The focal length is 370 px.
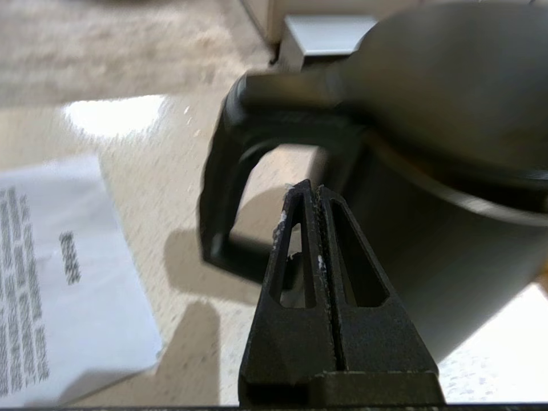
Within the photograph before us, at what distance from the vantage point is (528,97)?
12.9 centimetres

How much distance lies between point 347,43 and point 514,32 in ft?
5.480

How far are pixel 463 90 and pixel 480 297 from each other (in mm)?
88

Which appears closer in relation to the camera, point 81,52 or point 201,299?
point 201,299

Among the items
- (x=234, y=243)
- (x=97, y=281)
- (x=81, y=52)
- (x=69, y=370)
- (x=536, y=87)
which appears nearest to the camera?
(x=536, y=87)

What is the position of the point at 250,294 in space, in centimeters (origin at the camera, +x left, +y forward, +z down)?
(1.8, 28.2, 6.8)

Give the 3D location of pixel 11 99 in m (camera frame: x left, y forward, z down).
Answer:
(1.122, 1.592, -0.452)

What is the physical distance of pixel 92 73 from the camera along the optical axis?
1785mm

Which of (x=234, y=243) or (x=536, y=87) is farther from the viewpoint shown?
(x=234, y=243)

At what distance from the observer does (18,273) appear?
0.883 ft

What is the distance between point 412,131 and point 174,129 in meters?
0.301

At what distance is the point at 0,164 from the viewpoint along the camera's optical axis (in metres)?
0.329

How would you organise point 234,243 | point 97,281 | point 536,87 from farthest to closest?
point 97,281, point 234,243, point 536,87

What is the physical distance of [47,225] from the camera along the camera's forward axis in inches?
11.60

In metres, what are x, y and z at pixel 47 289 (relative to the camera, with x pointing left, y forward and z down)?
(0.162, 0.264, 0.060)

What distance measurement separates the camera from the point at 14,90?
5.368ft

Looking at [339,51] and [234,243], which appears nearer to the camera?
[234,243]

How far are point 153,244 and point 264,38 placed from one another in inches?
76.39

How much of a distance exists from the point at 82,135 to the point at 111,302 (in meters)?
0.181

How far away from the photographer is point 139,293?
27.1cm

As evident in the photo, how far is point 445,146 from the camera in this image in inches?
4.57

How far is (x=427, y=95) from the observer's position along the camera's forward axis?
12.9cm
